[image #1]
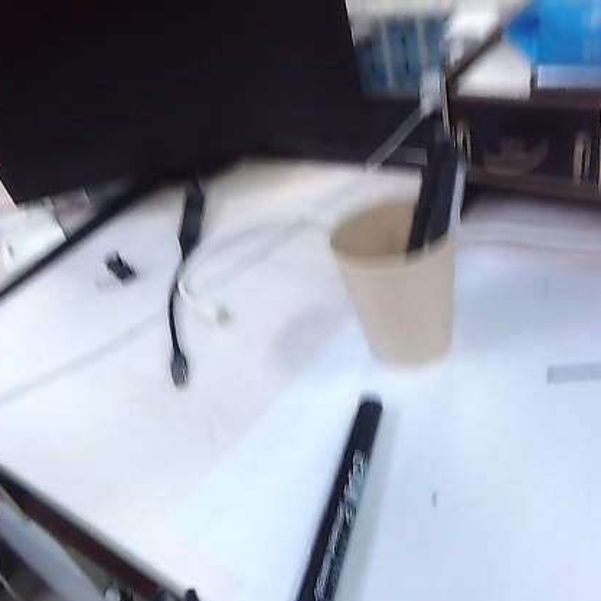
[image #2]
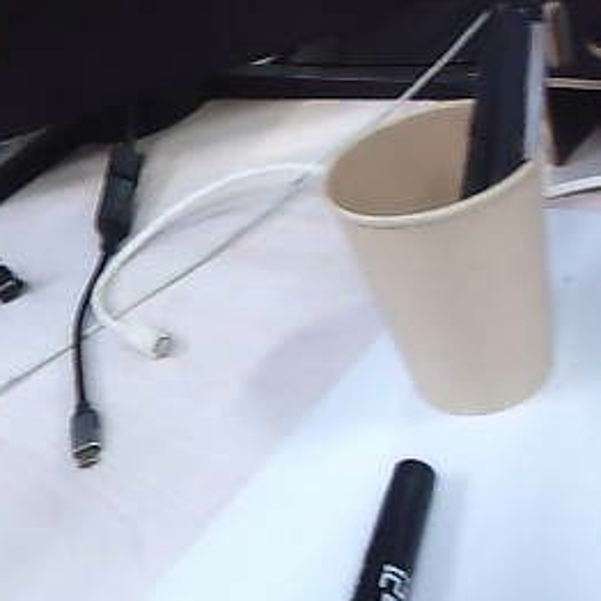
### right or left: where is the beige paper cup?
Right.

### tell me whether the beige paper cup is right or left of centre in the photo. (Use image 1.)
Right.

